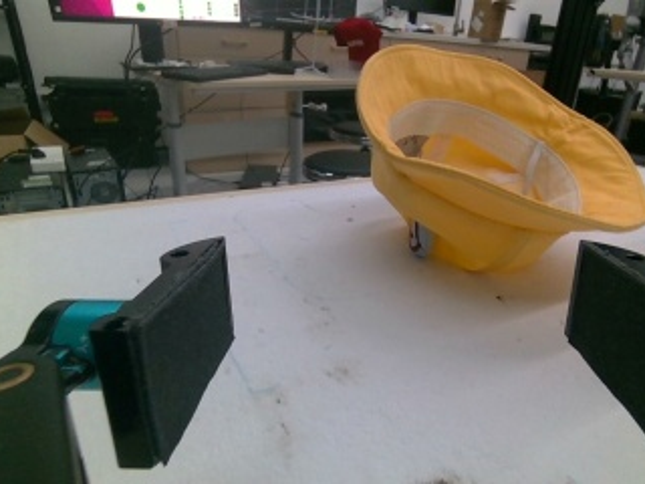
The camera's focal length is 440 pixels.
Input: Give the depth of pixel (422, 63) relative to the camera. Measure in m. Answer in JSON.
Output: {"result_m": 0.338}
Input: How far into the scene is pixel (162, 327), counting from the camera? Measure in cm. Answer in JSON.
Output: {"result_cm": 7.2}
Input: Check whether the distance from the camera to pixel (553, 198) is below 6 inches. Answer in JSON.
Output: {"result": false}
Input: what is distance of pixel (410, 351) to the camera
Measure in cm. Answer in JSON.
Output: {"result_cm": 23.0}
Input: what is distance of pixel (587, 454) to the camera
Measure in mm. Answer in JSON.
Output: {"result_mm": 171}
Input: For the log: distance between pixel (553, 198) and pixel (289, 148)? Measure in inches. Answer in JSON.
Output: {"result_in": 73.5}
